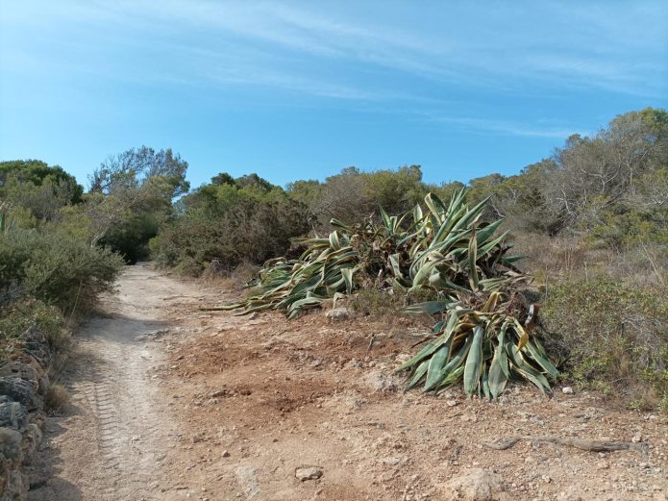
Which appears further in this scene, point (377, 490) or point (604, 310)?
point (604, 310)

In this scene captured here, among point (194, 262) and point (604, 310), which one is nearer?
point (604, 310)

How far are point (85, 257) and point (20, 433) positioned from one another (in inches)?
200

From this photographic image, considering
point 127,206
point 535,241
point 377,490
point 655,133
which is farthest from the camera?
point 127,206

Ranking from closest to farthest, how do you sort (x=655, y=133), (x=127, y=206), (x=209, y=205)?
(x=655, y=133) → (x=209, y=205) → (x=127, y=206)

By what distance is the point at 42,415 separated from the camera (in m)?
4.43

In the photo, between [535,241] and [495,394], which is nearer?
[495,394]

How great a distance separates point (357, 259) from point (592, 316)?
13.8ft

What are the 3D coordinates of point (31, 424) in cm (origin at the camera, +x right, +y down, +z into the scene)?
(-213, 122, 397)

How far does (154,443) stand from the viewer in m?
4.17

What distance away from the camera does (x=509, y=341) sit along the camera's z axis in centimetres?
496

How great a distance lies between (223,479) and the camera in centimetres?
362

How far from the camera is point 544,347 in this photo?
4.92 m

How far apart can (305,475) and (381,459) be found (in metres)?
0.51

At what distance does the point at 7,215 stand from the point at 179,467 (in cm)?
1215

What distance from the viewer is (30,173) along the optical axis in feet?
105

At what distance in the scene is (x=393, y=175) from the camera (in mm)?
19939

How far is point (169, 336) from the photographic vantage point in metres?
7.57

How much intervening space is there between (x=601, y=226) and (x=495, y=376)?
29.7ft

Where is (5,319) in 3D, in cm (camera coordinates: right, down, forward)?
(-311, 65, 533)

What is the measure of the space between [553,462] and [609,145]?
1562cm

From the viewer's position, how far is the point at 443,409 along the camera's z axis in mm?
4376

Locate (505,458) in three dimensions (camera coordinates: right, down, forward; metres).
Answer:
(1.08, 1.32, 3.57)
